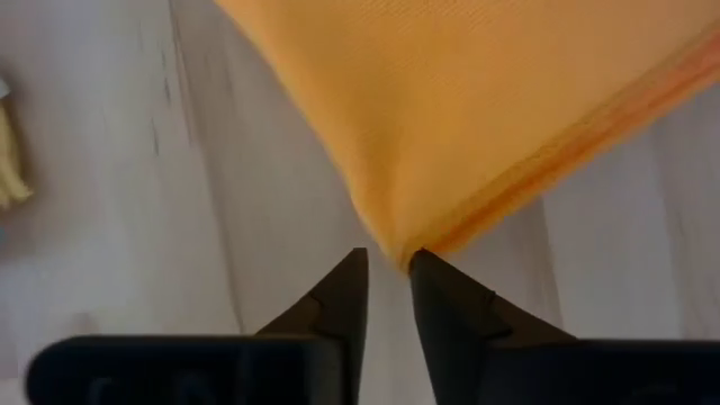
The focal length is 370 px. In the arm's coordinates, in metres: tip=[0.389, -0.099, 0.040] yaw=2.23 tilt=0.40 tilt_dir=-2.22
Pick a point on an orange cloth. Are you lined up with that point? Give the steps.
Orange cloth: pixel (464, 96)
Spot straight below the gripper: (399, 255)
Offset right in the image ≈ 0.026 m
Offset up in the image ≈ 0.065 m
Image right, in the arm's axes = (cos(yaw), sin(yaw)) = (cos(2.23), sin(2.23)) = (-0.612, 0.790)
Image up, in the arm's axes = (-sin(yaw), cos(yaw)) = (-0.790, -0.612)
Move = offset right × image right + offset up × image up = 0.026 × (-0.612, 0.790) + 0.065 × (-0.790, -0.612) = (-0.067, -0.019) m
Goal = tip + move = (0.389, -0.099) + (-0.067, -0.019) = (0.322, -0.118) m
Length of the move = √((-0.067)² + (-0.019)²) = 0.070 m
Lined up (within 0.02 m)? 0.070 ≥ 0.02, so no
